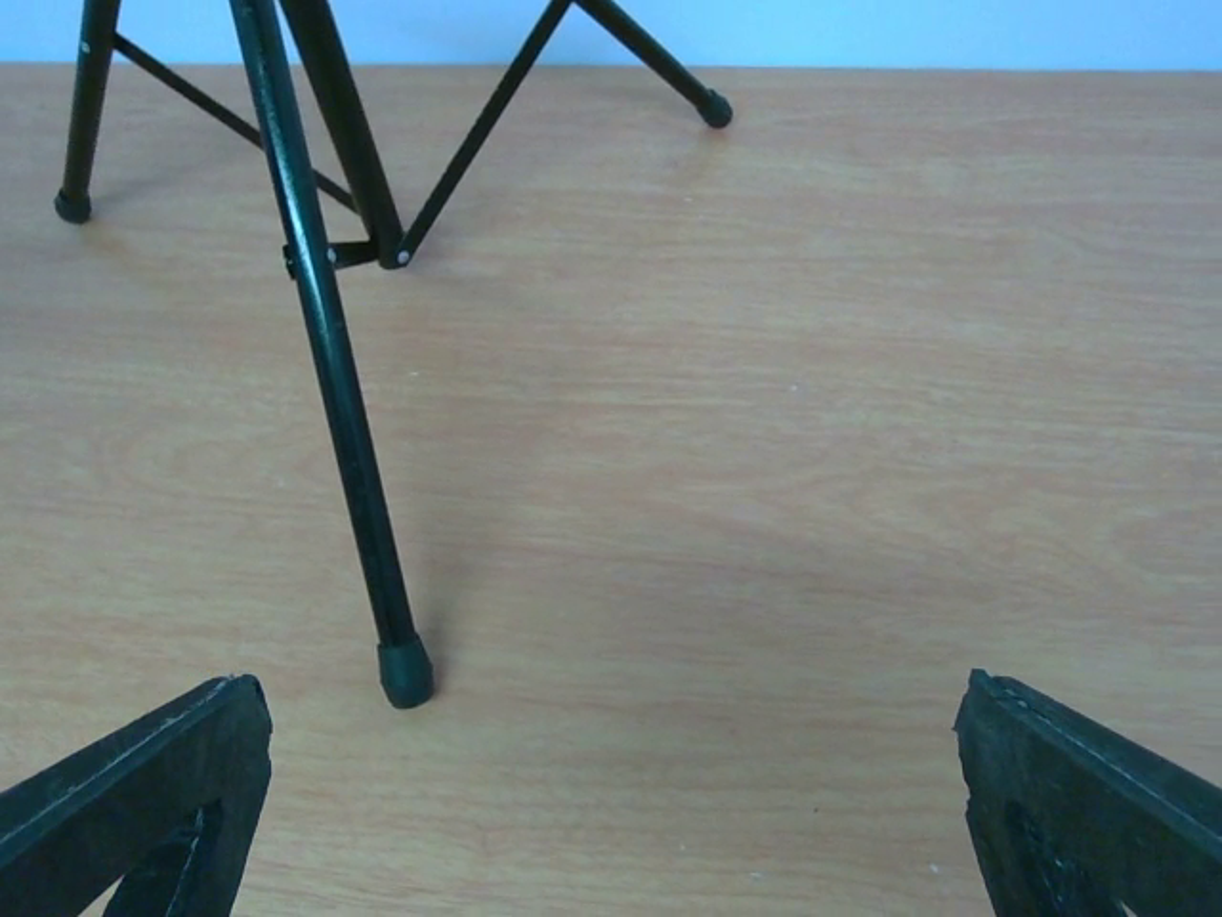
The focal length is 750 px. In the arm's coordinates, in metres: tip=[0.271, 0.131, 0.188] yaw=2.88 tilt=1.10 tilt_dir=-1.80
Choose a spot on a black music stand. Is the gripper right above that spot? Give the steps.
Black music stand: at (312, 256)
Where the gripper would land: (643, 898)
Error right in the picture: about -0.099 m
Error up in the picture: about 0.163 m
Picture right, in the arm's axes = (cos(yaw), sin(yaw)) = (cos(2.88), sin(2.88)) = (-0.966, 0.259)
Picture up, in the arm's axes = (-sin(yaw), cos(yaw)) = (-0.259, -0.966)
Move = error right * picture right + error up * picture up = -0.099 * (-0.966, 0.259) + 0.163 * (-0.259, -0.966) = (0.053, -0.183) m
Target = tip + move = (0.271, 0.131) + (0.053, -0.183) = (0.324, -0.052) m
Distance to move = sqrt(0.053^2 + (-0.183)^2) = 0.191 m
Lined up (within 0.02 m)? 0.191 >= 0.02, so no
